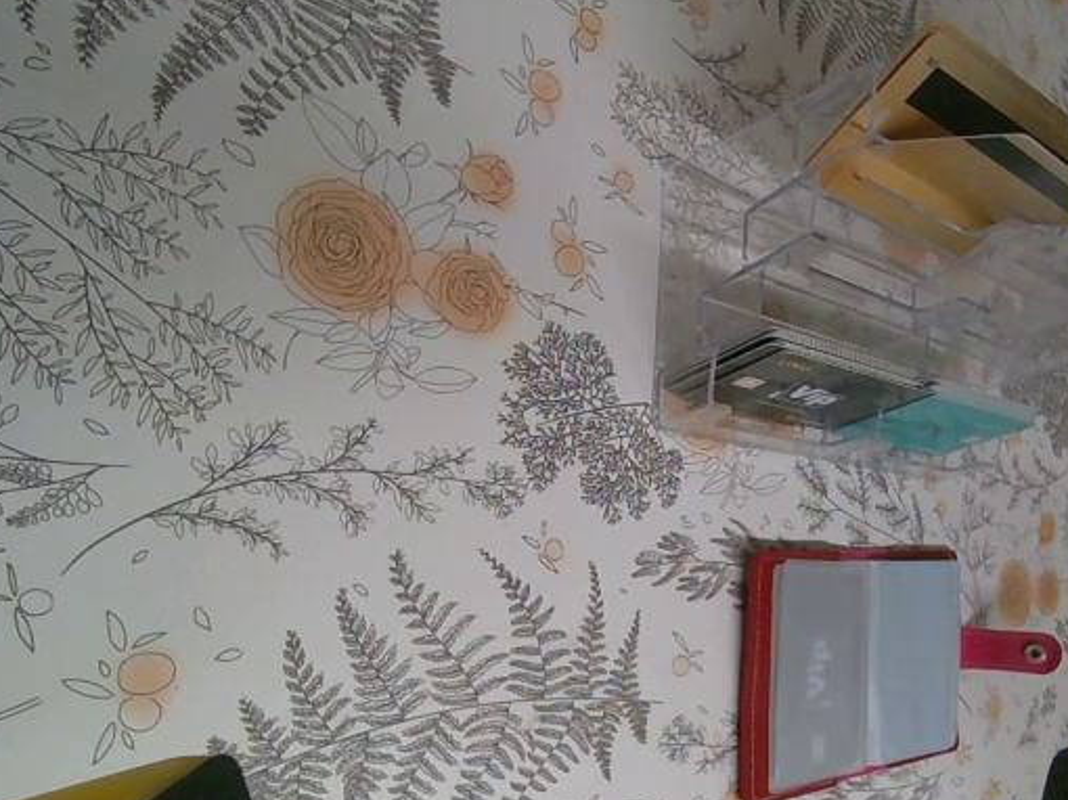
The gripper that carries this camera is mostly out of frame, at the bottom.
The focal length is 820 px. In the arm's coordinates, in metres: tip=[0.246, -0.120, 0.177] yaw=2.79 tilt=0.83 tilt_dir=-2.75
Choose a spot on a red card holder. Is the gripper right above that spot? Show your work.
Red card holder: at (1025, 652)
Where the gripper would land: (264, 657)
Error right in the image ~ 0.362 m
Error up in the image ~ -0.028 m
Image right, in the arm's axes = (cos(yaw), sin(yaw)) = (cos(2.79), sin(2.79)) = (-0.939, 0.344)
Image up, in the arm's axes = (-sin(yaw), cos(yaw)) = (-0.344, -0.939)
Move = error right * image right + error up * image up = 0.362 * (-0.939, 0.344) + (-0.028) * (-0.344, -0.939) = (-0.330, 0.151) m
New position = tip + move = (0.246, -0.120) + (-0.330, 0.151) = (-0.084, 0.031) m
Length of the move = sqrt((-0.330)**2 + 0.151**2) = 0.363 m
Lined up (within 0.02 m)? 0.363 >= 0.02, so no
